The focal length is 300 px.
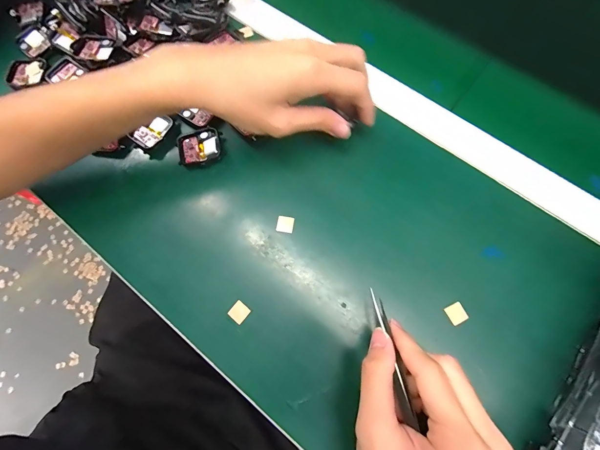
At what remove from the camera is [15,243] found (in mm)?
1101

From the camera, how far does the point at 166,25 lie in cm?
35.1

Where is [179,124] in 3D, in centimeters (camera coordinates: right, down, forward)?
(-13.2, -11.0, 32.9)

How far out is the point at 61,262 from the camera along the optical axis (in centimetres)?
106.9

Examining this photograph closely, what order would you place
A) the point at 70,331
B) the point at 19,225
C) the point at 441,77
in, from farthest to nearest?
the point at 19,225 → the point at 70,331 → the point at 441,77

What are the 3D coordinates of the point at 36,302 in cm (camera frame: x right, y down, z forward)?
(-90.2, 26.5, 102.9)

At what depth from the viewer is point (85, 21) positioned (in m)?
0.34

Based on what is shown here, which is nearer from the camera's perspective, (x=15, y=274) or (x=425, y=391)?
(x=425, y=391)

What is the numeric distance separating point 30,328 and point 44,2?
1.08 meters

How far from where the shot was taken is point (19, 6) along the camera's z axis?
370mm

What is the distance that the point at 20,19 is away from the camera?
373 mm

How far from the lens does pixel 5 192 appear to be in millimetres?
272

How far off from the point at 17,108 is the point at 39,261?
113.5 cm

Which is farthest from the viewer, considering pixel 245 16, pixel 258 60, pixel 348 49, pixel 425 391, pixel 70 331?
pixel 70 331

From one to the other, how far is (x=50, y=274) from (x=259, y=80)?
122.3cm

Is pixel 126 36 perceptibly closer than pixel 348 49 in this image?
No

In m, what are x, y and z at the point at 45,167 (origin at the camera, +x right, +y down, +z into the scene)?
(-0.228, -0.052, 0.269)

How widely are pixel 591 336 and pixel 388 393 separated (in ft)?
0.62

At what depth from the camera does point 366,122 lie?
28.9 cm

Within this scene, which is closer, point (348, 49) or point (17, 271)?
point (348, 49)

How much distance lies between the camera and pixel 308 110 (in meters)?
0.26

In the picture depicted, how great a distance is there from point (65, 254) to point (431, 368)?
1.28 metres

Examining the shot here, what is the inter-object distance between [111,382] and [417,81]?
104.8 centimetres
